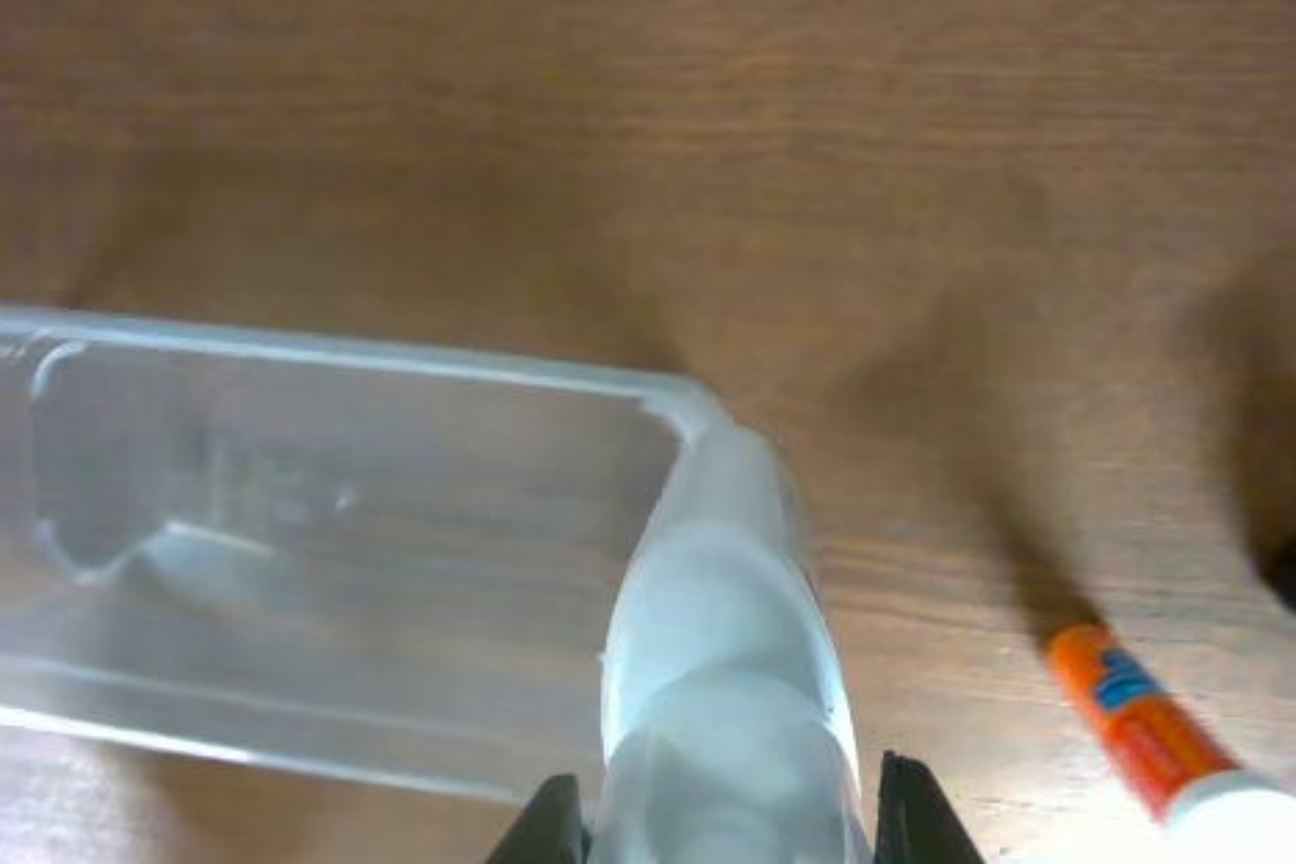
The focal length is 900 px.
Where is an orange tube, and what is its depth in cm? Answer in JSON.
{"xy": [1167, 751], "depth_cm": 24.2}
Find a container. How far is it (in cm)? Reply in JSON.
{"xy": [242, 544], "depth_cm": 37.9}
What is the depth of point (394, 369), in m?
0.356
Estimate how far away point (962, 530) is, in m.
0.340
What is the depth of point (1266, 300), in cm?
31.2
